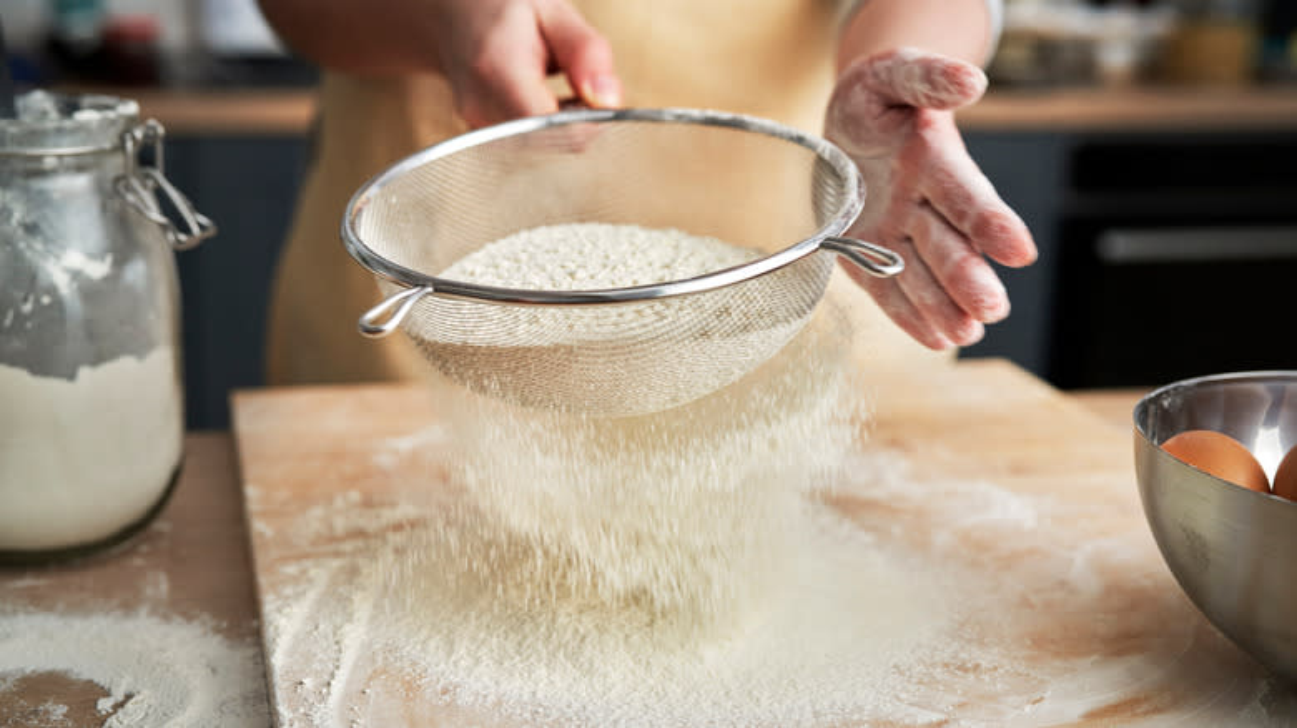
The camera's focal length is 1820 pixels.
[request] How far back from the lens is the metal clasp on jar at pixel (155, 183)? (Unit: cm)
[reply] I'd say 81.9cm.
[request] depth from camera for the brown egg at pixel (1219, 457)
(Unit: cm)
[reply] It's about 73.4cm away.
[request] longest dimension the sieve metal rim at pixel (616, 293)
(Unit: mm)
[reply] Roughly 214mm.
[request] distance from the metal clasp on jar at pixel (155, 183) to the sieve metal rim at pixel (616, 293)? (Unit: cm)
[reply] 24.3cm
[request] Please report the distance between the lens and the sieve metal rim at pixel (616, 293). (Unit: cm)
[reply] It's about 70.9cm away.
